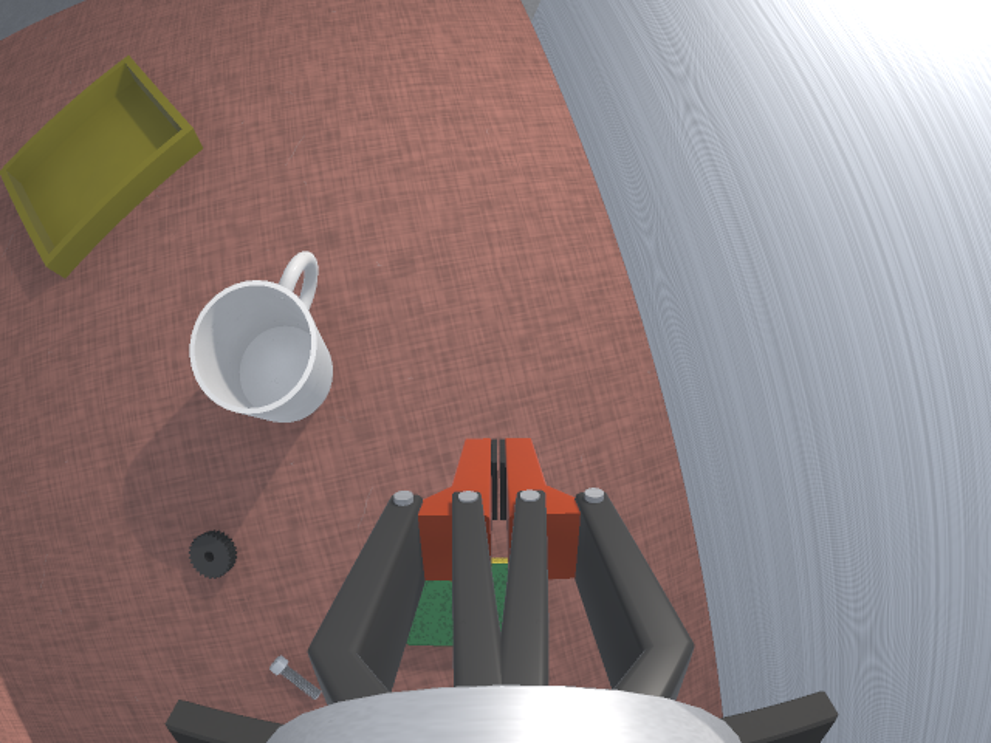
to point at the gear how must the gripper move in left right and up down
(Unit: millimeters)
Answer:
Depth aside, aligning with the gear needs a move of 209 mm left and 140 mm down.
How far ahead, along the approach direction, is the mug from the gripper fingers? (Unit: millimeters)
Answer:
Along the tool axis, the mug sits beyond the tool tip by 195 mm.
Lateral shift needed to align the end effector with the bolt? (Unit: millimeters)
Answer:
Laterally, the bolt lies away from the gripper tips by 152 mm left.
